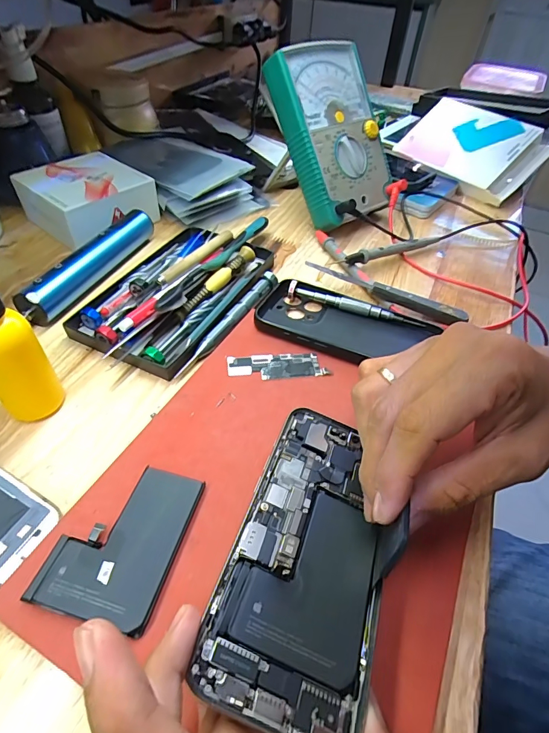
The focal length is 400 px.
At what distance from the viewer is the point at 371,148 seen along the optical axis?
429 mm

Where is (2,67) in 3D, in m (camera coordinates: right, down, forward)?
(-0.279, -0.306, 0.409)

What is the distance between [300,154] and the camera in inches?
15.72

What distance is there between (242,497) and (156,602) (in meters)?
0.064

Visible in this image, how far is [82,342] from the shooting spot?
0.304 m

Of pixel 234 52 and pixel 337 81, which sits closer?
pixel 337 81

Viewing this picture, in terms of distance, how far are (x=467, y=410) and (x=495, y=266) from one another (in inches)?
13.05

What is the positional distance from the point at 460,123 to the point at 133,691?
68.3 centimetres

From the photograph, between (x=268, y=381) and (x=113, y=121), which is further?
(x=113, y=121)

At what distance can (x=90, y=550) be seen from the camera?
0.196 m

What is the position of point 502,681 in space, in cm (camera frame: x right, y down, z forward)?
(16.9, 23.2, 29.5)

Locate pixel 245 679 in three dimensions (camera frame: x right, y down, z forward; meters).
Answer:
(-0.011, 0.116, 0.148)

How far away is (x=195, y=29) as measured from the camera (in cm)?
66.5

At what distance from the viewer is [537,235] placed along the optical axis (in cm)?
187.8

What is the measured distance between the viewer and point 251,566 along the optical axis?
17.5 cm

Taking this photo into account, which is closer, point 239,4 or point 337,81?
point 337,81

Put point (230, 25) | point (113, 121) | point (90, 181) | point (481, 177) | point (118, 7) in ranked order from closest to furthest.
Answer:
point (90, 181) < point (113, 121) < point (481, 177) < point (230, 25) < point (118, 7)

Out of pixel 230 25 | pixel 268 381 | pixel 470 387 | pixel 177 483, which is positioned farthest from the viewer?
pixel 230 25

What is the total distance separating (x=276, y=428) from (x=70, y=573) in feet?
0.431

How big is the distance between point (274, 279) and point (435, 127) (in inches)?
15.61

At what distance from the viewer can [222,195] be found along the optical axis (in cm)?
42.1

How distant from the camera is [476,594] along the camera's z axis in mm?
202

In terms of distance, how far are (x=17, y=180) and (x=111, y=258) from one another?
5.51 inches
